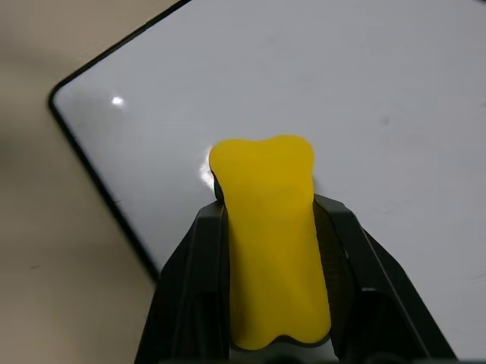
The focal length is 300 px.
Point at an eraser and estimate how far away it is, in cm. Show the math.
Position in the image: (270, 234)
Opposite edges: (259, 140), (281, 335)
Apparent size = √((281 − 259)² + (335 − 140)²) = 196 px
Real size ≈ 6.0 cm
Distance from the camera = focal length × real size / apparent size = 300 × 6.0 / 196 = 9.2 cm
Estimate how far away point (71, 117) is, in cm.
13.2
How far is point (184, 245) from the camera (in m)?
0.074
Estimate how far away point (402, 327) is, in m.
0.056
